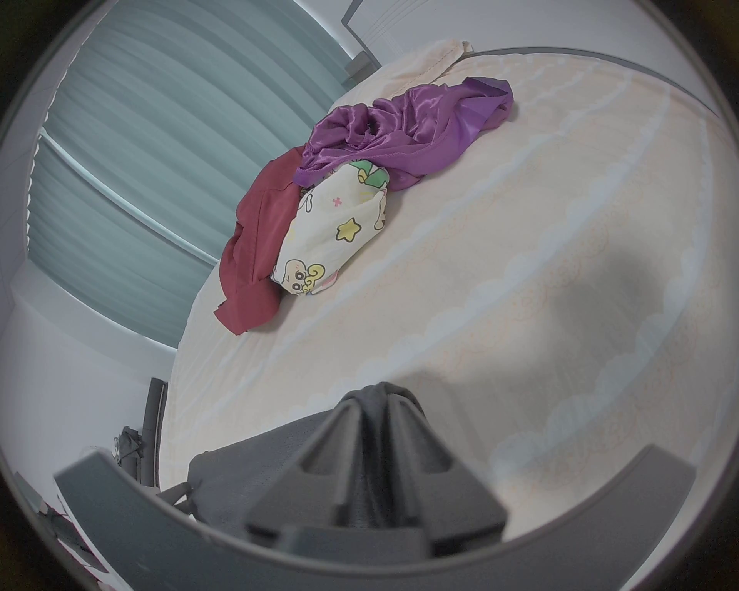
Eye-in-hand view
<question>Tell me how much more distant the surface at <225, 204> is than the surface at <511, 305>. Use millimetres. Tell me briefly.</question>
<answer>By about 1082 mm.</answer>
<question>Of the surface at <451, 313> and the surface at <238, 142>, is the latter farther from the camera?</question>
<answer>yep</answer>
<question>Which one is closer to the lens, the surface at <427, 355> or the surface at <242, 171>, in this image? Tell me briefly.</question>
<answer>the surface at <427, 355></answer>
<question>The surface at <273, 283>: less than 400 mm from camera?</question>
<answer>yep</answer>
<question>How far is the surface at <273, 283> from the surface at <451, 313> (millimetres)? Tell me briefly.</question>
<answer>Estimated: 187 mm.</answer>
